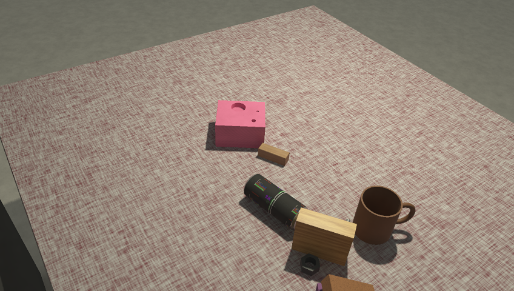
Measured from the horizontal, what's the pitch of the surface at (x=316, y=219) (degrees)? 0
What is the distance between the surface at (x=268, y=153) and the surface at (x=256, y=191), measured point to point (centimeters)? 14.3
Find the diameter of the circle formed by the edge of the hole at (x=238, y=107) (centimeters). 3.5
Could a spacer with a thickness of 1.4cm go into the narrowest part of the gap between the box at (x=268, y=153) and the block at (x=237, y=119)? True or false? false
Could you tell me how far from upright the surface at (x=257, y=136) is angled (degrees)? 0
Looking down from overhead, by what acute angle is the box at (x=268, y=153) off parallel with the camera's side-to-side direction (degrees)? 27
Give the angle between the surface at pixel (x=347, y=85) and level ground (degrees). 0
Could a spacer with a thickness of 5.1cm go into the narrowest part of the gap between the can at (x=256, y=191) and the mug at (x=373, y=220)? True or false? true
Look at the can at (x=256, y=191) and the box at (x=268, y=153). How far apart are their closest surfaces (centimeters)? 8.3
